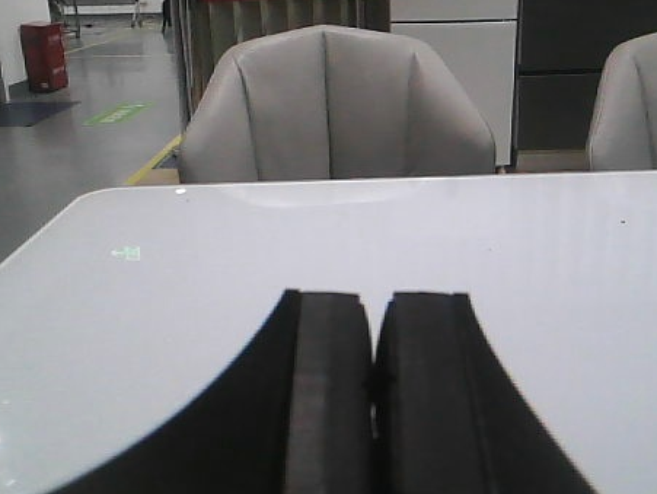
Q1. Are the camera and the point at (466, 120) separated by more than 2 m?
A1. No

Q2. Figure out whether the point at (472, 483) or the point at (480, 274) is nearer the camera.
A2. The point at (472, 483) is nearer.

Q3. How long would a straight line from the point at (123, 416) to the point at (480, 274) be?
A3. Roughly 0.320 m in a straight line.

